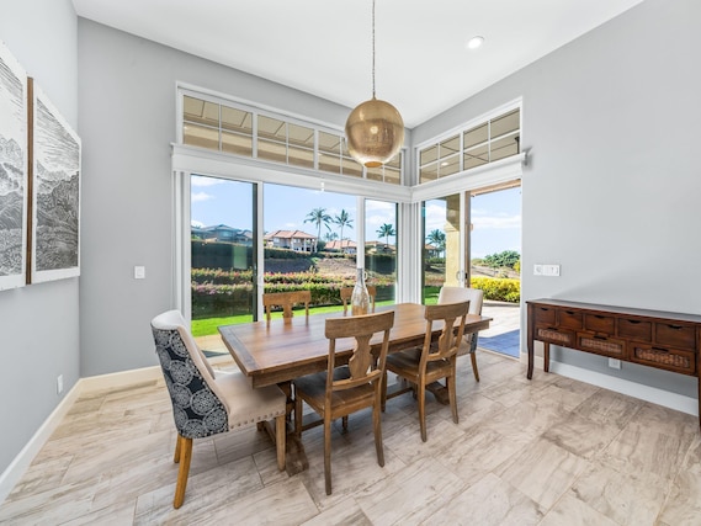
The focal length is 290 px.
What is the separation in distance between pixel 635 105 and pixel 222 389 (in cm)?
404

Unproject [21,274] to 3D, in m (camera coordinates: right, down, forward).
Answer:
(-1.85, 0.06, 1.61)

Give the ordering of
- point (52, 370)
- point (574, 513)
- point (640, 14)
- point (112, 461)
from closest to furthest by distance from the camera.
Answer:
1. point (574, 513)
2. point (112, 461)
3. point (52, 370)
4. point (640, 14)

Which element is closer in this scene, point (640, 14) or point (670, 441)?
point (670, 441)

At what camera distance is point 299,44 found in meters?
3.01

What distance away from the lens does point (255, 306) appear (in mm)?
3542

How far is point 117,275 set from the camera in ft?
9.19

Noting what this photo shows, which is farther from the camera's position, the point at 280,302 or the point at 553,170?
the point at 553,170

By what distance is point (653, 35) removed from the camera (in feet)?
8.36

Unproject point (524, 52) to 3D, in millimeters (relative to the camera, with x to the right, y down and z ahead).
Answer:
(1862, -2264, 3179)

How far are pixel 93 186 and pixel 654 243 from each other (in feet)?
16.6

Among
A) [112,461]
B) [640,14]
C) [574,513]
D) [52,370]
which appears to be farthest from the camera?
[640,14]

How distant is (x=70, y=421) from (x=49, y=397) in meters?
0.28

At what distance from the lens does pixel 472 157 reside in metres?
4.09

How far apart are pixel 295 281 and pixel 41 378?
8.13 ft

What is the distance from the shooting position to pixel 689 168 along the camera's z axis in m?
2.39

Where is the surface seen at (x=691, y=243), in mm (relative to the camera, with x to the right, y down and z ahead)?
(2708, -157, 2377)

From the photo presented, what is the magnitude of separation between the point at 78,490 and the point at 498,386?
3.18 m

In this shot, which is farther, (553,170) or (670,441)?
(553,170)

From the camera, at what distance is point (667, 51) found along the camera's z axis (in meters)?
2.49

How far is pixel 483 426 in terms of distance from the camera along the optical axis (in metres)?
2.16

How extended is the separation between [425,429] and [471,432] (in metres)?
0.36

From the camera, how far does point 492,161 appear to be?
12.5ft
